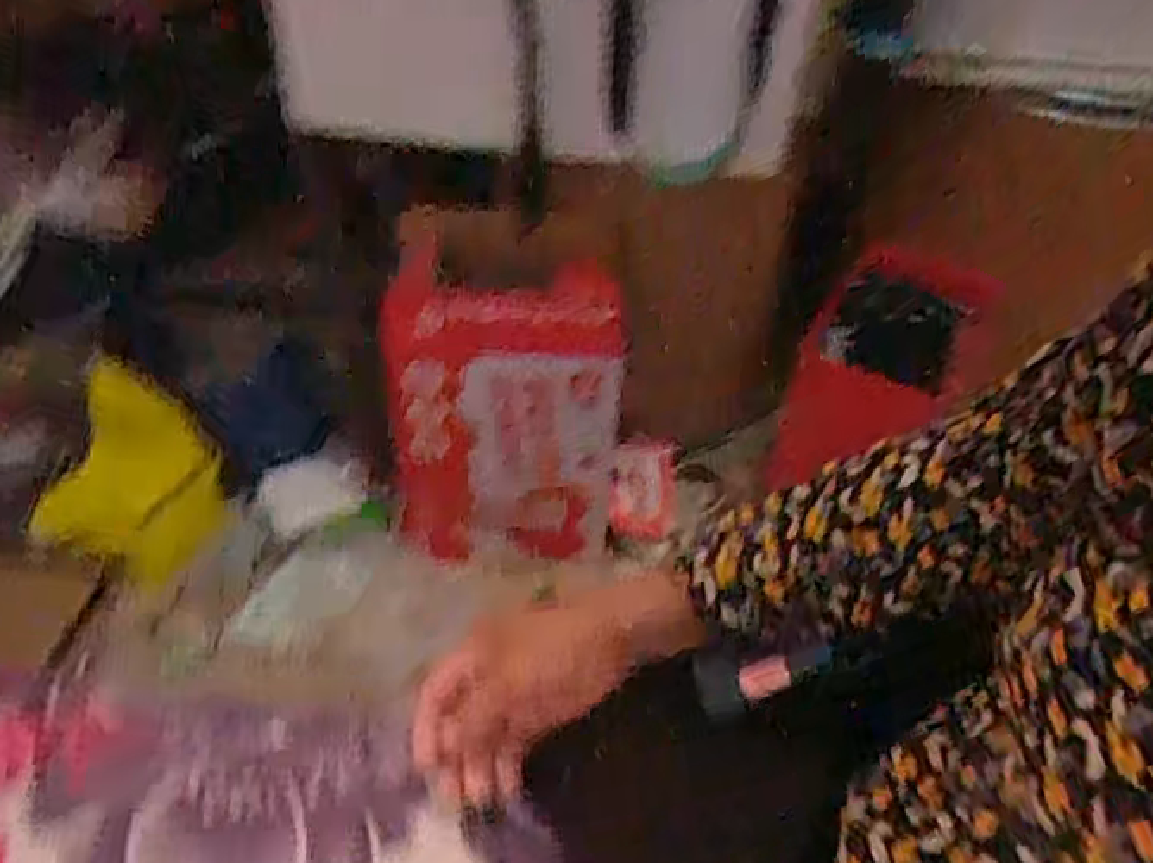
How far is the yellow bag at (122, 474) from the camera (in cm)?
117.8
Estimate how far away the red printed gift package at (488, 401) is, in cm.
107.5
